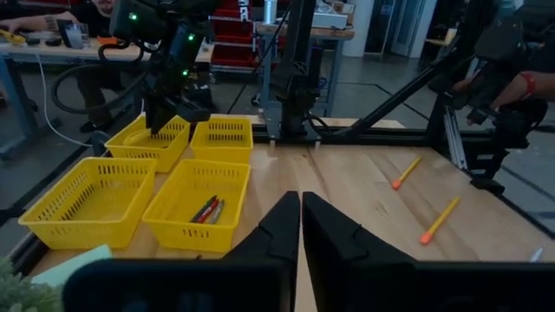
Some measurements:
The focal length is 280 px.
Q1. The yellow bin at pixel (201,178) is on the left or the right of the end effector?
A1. left

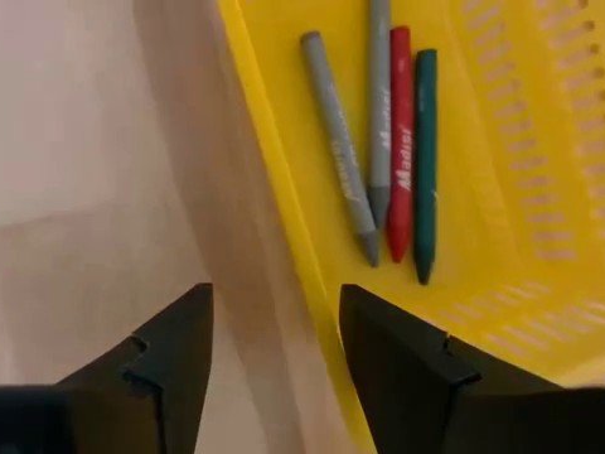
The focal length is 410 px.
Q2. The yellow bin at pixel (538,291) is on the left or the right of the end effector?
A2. right

